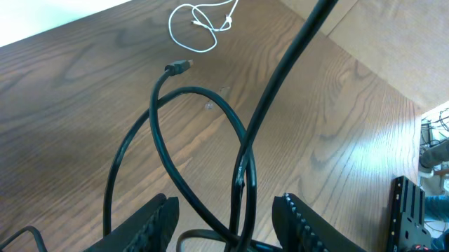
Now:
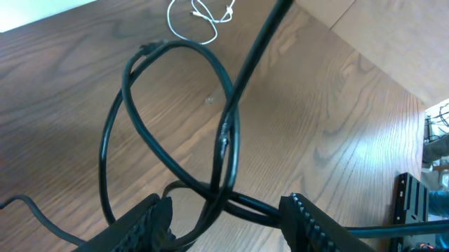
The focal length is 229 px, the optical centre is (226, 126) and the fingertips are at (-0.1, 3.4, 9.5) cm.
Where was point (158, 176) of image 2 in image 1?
[159, 179]
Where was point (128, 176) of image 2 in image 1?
[131, 179]
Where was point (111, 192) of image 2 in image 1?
[116, 194]
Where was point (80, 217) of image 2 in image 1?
[86, 217]
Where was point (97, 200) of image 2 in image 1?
[101, 203]
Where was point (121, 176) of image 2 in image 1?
[124, 178]
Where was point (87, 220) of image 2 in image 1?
[92, 220]
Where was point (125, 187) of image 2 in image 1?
[128, 189]
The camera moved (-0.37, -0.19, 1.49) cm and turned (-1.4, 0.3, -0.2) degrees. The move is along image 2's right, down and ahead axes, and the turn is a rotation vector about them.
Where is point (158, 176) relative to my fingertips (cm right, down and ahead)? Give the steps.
Same point in image 1: (159, 179)
Lens distortion: small
Corrected for the turn = (159, 179) rotated by (1.4, -0.3, 0.2) degrees = (158, 173)
Parallax in y = 173 - 176 = -3 px, too small to triangulate
Depth by eye ~ 33.5 cm
Right of the camera ~ -9.9 cm
Down from the camera ~ 7.5 cm
From the fingertips = (right, down, depth) - fingertips = (-9.9, 7.5, 33.5) - (-0.1, 3.4, 9.5) = (-9.8, 4.1, 24.0) cm
Would the fingertips close on that exact spot? no
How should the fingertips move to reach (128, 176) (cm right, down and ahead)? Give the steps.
Same point in image 1: (131, 179)
Lens distortion: small
Corrected for the turn = (131, 179) rotated by (1.4, -0.3, 0.2) degrees = (130, 173)
Parallax in y = 173 - 176 = -3 px, too small to triangulate
Depth by eye ~ 32.1 cm
Right of the camera ~ -13.9 cm
Down from the camera ~ 7.2 cm
From the fingertips = (right, down, depth) - fingertips = (-13.9, 7.2, 32.1) - (-0.1, 3.4, 9.5) = (-13.8, 3.8, 22.6) cm
Would the fingertips close on that exact spot? no
